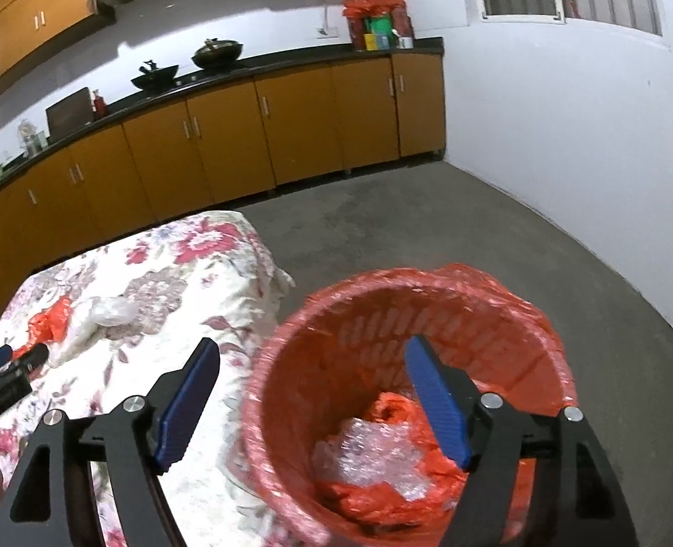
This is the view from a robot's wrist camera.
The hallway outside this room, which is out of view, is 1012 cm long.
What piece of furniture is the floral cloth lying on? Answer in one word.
Table
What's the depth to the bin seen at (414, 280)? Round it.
The camera is 1 foot from the bin seen at (414, 280).
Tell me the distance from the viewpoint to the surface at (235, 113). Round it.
Its depth is about 5 feet.
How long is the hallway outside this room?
1012 cm
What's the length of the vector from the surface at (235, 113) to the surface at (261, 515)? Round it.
Close to 5 feet.
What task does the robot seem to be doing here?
It seems to be clearing plastic waste from the table into a bin.
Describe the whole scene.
A gripper with blue pads is held over a red, bag-lined basket containing crumpled plastic, beside a surface draped in a floral cloth. Behind it, brown cabinets with a dark countertop run along a white wall, with two dark pans on top. The floor is grey and the right-hand wall is white.
